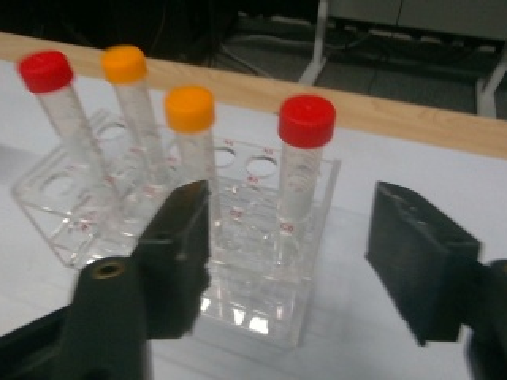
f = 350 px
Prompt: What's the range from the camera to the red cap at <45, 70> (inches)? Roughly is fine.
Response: It's 6 inches away.

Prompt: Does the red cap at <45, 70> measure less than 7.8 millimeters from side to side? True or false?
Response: False

